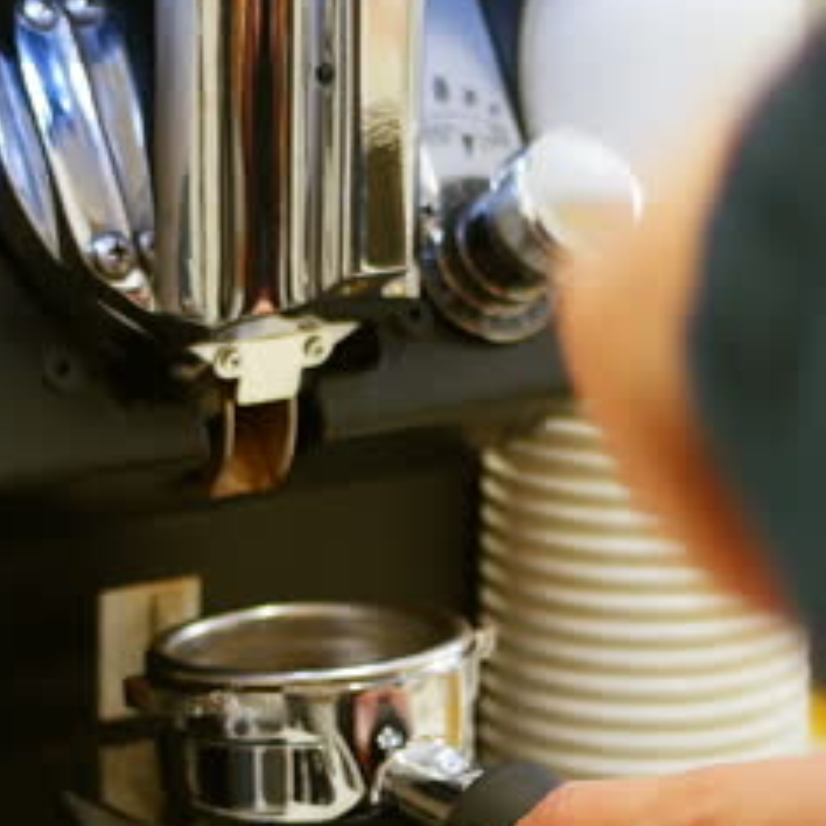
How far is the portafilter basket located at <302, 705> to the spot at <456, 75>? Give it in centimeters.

14.9 centimeters

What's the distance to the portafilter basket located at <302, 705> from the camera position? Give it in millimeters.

877 millimeters

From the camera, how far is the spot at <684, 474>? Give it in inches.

20.9 inches

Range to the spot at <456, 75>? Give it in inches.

35.8 inches

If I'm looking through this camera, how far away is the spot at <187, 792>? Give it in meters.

0.902 meters

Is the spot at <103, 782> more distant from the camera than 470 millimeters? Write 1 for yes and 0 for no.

1

